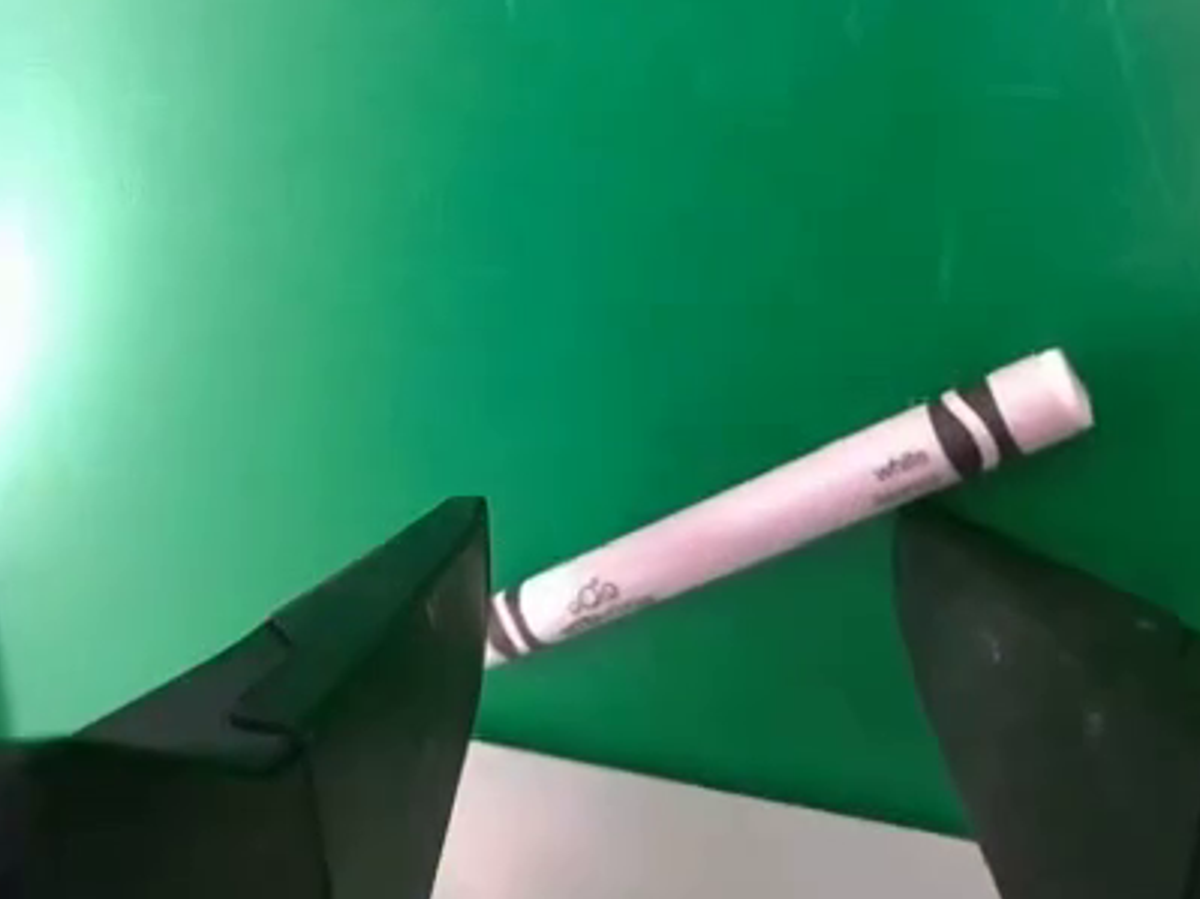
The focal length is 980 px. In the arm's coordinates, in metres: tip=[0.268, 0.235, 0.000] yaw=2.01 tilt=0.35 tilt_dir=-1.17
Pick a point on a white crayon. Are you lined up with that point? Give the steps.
White crayon: at (798, 512)
Spot straight below the gripper: (706, 531)
Offset right in the picture ≈ 0.010 m
Offset up in the picture ≈ 0.004 m
Picture right, in the arm's axes = (cos(yaw), sin(yaw)) = (cos(2.01), sin(2.01)) = (-0.425, 0.905)
Picture up, in the arm's axes = (-sin(yaw), cos(yaw)) = (-0.905, -0.425)
Move = offset right · picture right + offset up · picture up = 0.010 · (-0.425, 0.905) + 0.004 · (-0.905, -0.425) = (-0.008, 0.007) m
Target = tip + move = (0.268, 0.235) + (-0.008, 0.007) = (0.260, 0.242) m
Length of the move = √((-0.008)² + 0.007²) = 0.011 m
Lined up (within 0.02 m)? 0.011 < 0.02, so yes
